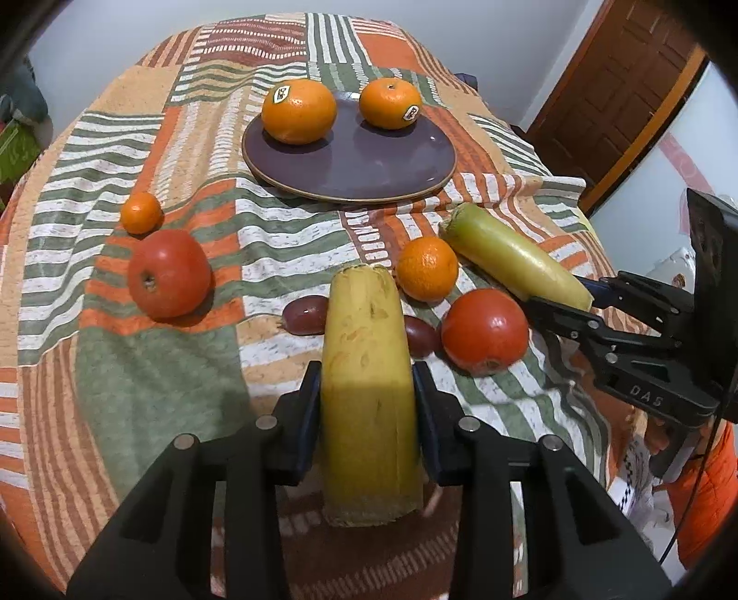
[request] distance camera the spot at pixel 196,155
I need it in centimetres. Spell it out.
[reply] twenty-one centimetres
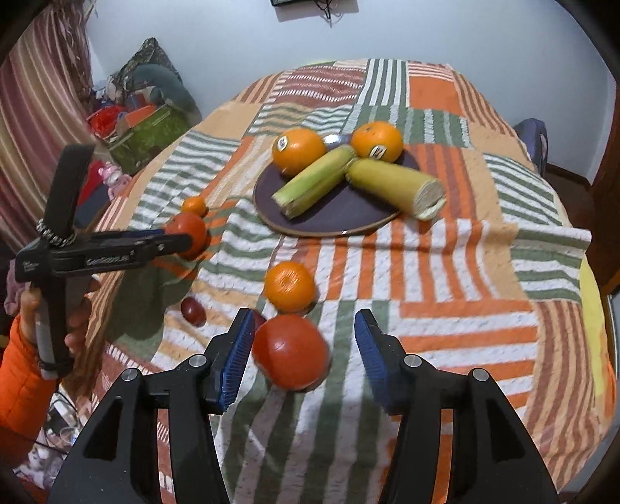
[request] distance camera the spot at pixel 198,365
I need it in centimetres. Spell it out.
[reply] seven centimetres
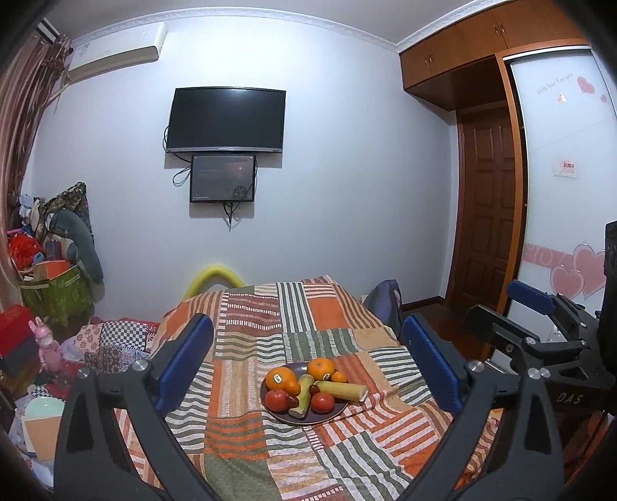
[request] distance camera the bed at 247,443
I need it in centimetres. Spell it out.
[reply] thirty centimetres
